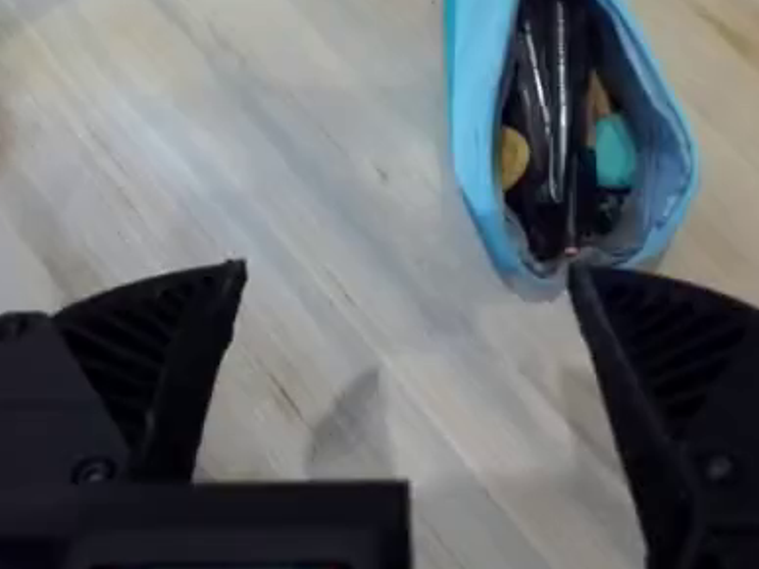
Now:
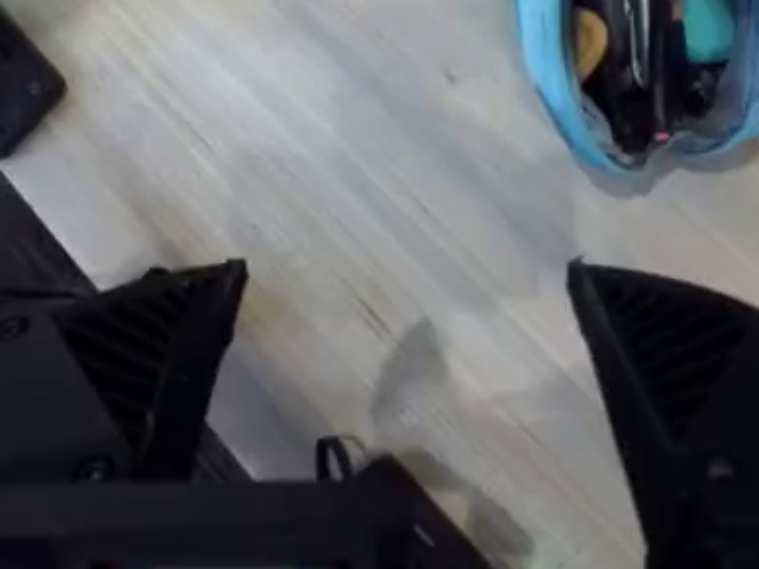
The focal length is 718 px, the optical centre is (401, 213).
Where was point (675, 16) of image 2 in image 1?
[588, 144]
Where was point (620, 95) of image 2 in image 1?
[537, 208]
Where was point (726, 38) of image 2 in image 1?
[631, 168]
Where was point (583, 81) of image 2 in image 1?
[506, 192]
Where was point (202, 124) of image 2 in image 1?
[134, 191]
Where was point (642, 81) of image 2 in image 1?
[557, 198]
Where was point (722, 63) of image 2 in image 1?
[626, 190]
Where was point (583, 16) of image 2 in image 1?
[509, 134]
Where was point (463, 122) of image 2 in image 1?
[391, 217]
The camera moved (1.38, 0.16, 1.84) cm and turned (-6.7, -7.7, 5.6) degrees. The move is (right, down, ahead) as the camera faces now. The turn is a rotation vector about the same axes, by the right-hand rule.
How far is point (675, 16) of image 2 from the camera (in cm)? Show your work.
Same point in image 1: (588, 144)
Lens distortion: small
Corrected for the turn = (588, 144) rotated by (6.7, 7.7, -5.6) degrees = (688, 28)
Disparity in x = 688 − 675 = 13 px
Pixels from centre = 688 − 401 = 287 px
Depth = (focal length × move right − pixels from centre × move ahead) ÷ disparity = (718 × 1.38 − 287 × 1.84) ÷ 13 = (990.84 − 528.08) ÷ 13 = 462.76 ÷ 13 = 35.6 cm
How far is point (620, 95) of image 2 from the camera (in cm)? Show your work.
Same point in image 1: (537, 208)
Lens distortion: small
Corrected for the turn = (537, 208) rotated by (6.7, 7.7, -5.6) degrees = (636, 103)
Disparity in x = 636 − 620 = 16 px
Pixels from centre = 636 − 401 = 235 px
Depth = (focal length × move right − pixels from centre × move ahead) ÷ disparity = (718 × 1.38 − 235 × 1.84) ÷ 16 = (990.84 − 432.4) ÷ 16 = 558.44 ÷ 16 = 34.9 cm
